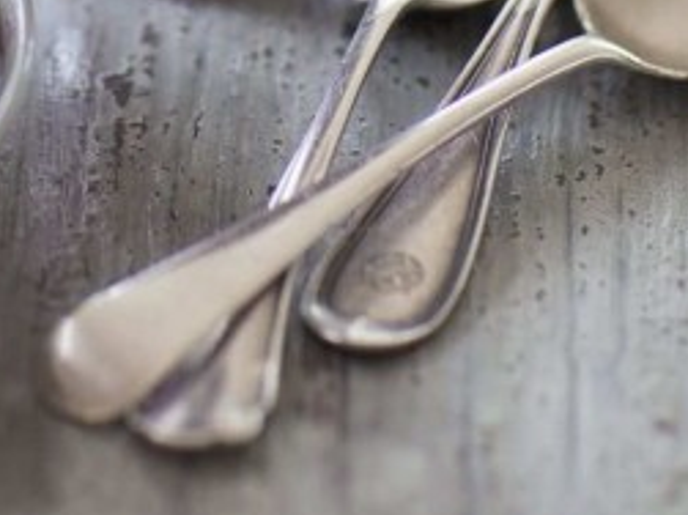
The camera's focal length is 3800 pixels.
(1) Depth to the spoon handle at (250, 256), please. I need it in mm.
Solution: Relative to the camera, the spoon handle at (250, 256) sits at a depth of 480 mm.
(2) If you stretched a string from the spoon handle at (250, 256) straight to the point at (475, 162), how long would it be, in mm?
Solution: The direct distance between the spoon handle at (250, 256) and the point at (475, 162) works out to 48 mm.
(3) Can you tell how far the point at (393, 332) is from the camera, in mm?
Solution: The point at (393, 332) has a depth from the camera of 490 mm.
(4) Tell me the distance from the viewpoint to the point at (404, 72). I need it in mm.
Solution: The point at (404, 72) is at a depth of 546 mm.
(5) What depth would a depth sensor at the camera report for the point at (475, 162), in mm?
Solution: Relative to the camera, the point at (475, 162) sits at a depth of 513 mm.
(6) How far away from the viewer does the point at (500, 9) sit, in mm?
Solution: The distance from the camera to the point at (500, 9) is 556 mm.
